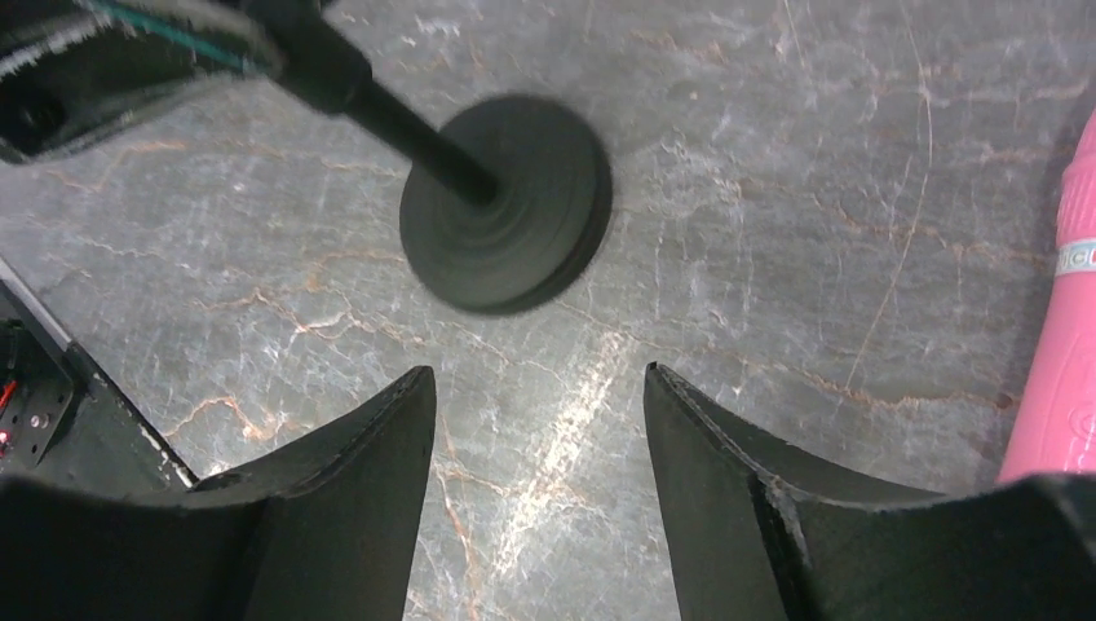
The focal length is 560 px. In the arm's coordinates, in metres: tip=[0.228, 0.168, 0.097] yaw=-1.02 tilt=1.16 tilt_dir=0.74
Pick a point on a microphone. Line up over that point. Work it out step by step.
Microphone: at (1052, 443)
Spot straight below the gripper: (631, 399)
Offset right in the picture ≈ 0.124 m
Offset up in the picture ≈ -0.019 m
Picture right, in the arm's axes = (cos(yaw), sin(yaw)) = (cos(-1.02), sin(-1.02)) = (0.523, -0.852)
Picture up, in the arm's axes = (-sin(yaw), cos(yaw)) = (0.852, 0.523)
Move = offset right × picture right + offset up × picture up = 0.124 × (0.523, -0.852) + (-0.019) × (0.852, 0.523) = (0.049, -0.116) m
New position = tip + move = (0.228, 0.168) + (0.049, -0.116) = (0.277, 0.052) m
Length of the move = √(0.049² + (-0.116)²) = 0.126 m
Lined up before the move (within 0.02 m)? 0.126 ≥ 0.02, so no
